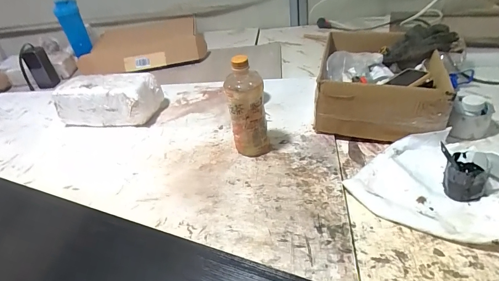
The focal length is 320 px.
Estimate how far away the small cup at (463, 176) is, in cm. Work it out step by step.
Opposite edges: (462, 152), (462, 202)
Real span ~ 7.8 cm
Span in the image = 202 - 152 = 50 px
Depth = focal length * real span / span in the image = 320 * 7.8 / 50 = 49.9 cm
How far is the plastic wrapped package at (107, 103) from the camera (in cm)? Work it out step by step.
Opposite edges: (53, 102), (164, 98)
Real span ~ 28.7 cm
Span in the image = sqrt((164 - 53)**2 + (102 - 98)**2) = 111 px
Depth = focal length * real span / span in the image = 320 * 28.7 / 111 = 82.7 cm
